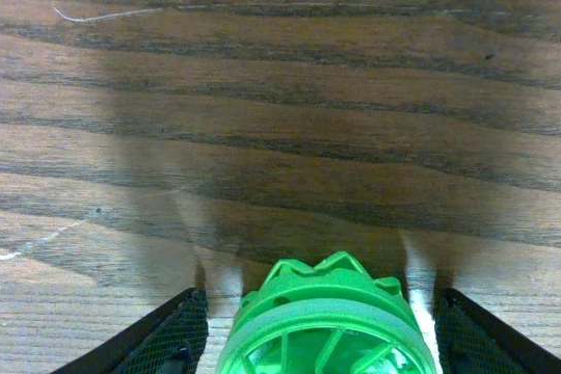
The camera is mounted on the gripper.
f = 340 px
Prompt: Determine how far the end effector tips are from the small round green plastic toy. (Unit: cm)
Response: 2.7

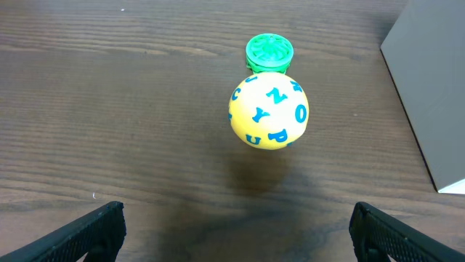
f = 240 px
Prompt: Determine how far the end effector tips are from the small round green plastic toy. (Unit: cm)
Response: 20.8

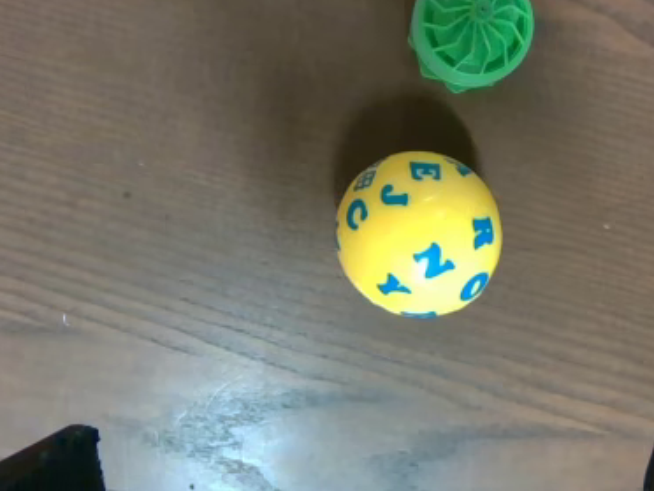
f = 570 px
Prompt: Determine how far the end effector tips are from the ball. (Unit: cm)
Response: 11.4

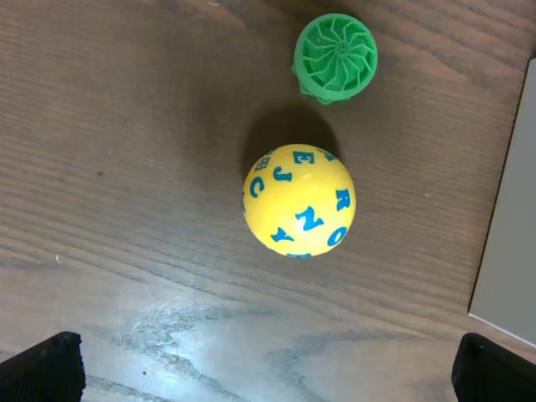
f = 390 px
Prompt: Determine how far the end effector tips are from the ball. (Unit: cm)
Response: 11.4

